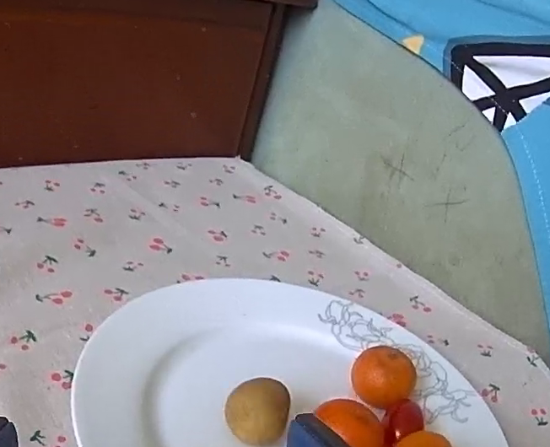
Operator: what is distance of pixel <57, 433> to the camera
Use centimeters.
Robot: 22.8 centimeters
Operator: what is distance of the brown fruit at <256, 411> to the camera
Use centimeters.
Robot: 24.8 centimeters
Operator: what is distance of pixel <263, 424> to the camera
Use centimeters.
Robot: 24.6 centimeters
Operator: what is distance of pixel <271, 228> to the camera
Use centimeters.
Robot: 43.7 centimeters
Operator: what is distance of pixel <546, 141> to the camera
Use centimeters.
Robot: 34.2 centimeters
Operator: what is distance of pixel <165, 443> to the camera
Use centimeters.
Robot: 23.3 centimeters
